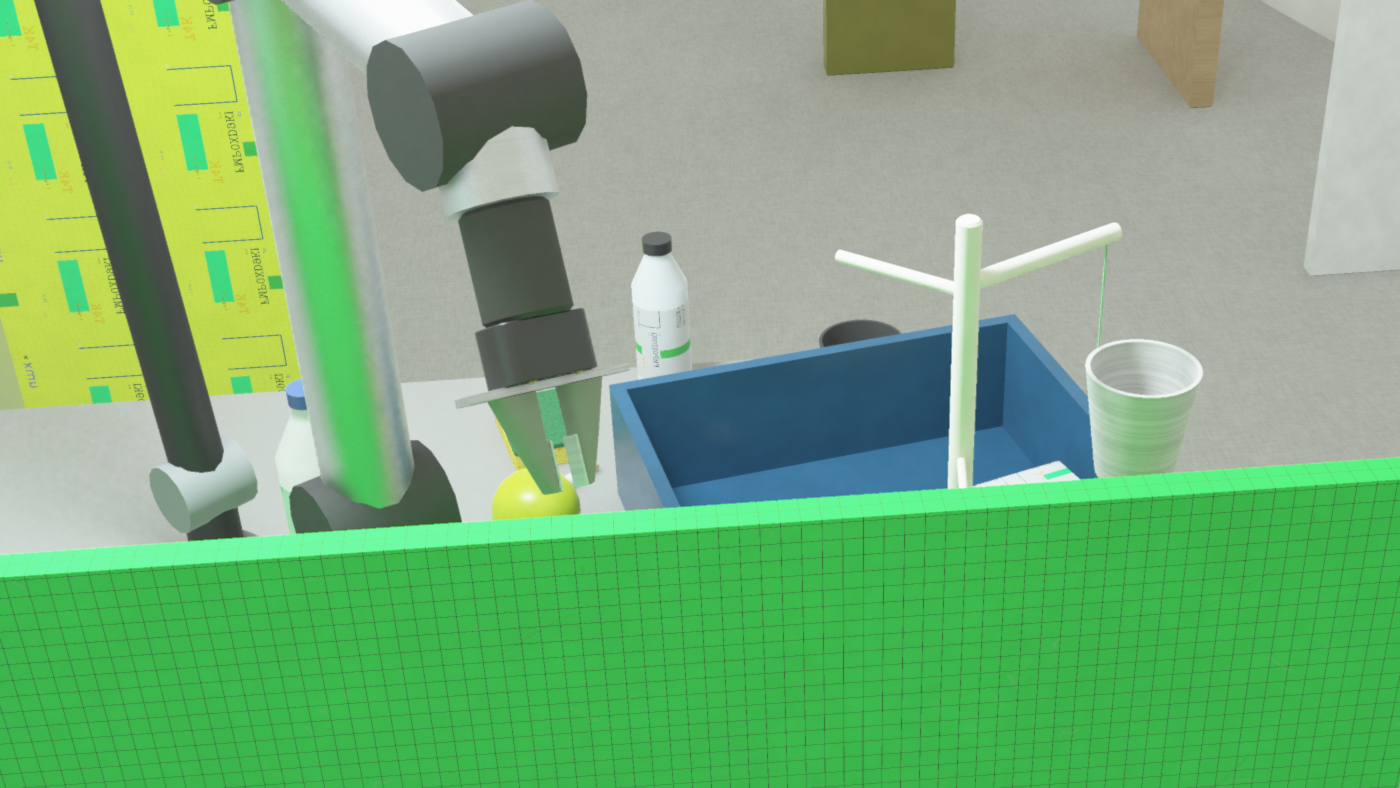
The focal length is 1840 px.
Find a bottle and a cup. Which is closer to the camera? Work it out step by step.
Bottle: pixel (660, 310), depth ≈ 184.2 cm
Cup: pixel (1135, 419), depth ≈ 128.9 cm
Depths: 128.9 < 184.2
Closer to the camera: cup
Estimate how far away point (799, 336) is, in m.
3.704
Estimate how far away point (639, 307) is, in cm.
185.1
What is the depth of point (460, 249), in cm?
410.9
